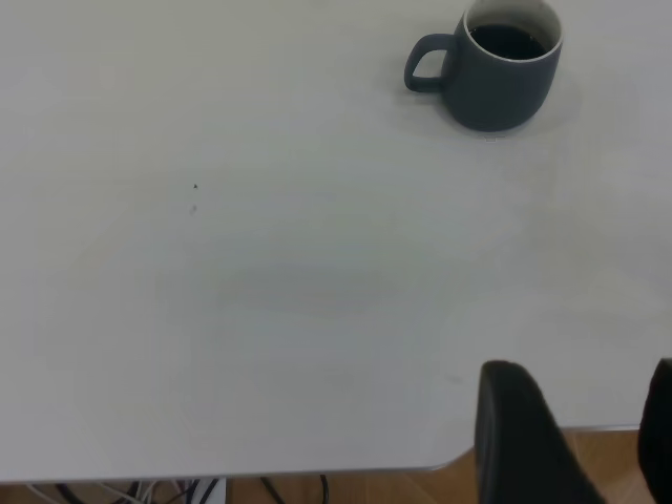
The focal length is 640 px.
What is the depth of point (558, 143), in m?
0.591
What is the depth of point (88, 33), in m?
0.636
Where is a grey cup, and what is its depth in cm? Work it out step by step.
Position in the image: (504, 79)
Edges: (455, 30), (547, 93)
Apparent size = sqrt((547 - 455)^2 + (93 - 30)^2) = 112 px
Physical size ≈ 9.8 cm
Depth = focal length * physical size / apparent size = 640 * 9.8 / 112 = 56.0 cm
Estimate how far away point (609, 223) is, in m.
0.556
